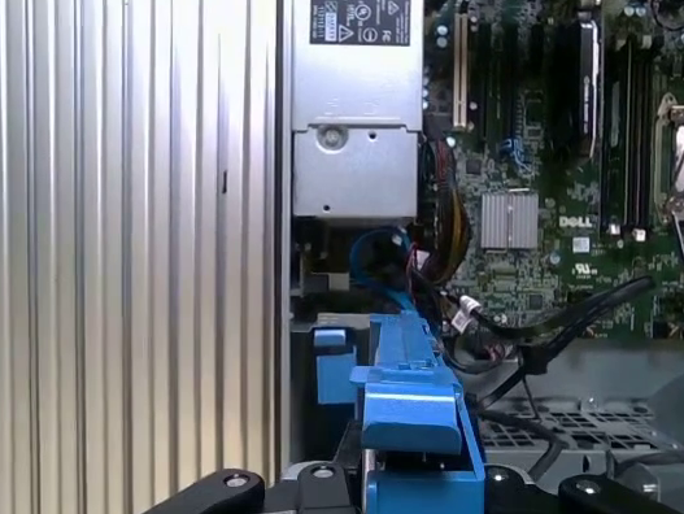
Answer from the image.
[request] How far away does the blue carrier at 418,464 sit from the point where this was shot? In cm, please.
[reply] 10.5 cm
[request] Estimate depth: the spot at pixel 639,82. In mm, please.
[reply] 388 mm
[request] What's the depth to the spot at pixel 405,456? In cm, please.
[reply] 10.7 cm
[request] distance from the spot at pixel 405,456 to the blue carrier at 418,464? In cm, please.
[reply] 0.3 cm
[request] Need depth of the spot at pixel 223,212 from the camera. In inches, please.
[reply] 17.0 in
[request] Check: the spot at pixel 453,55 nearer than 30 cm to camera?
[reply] No
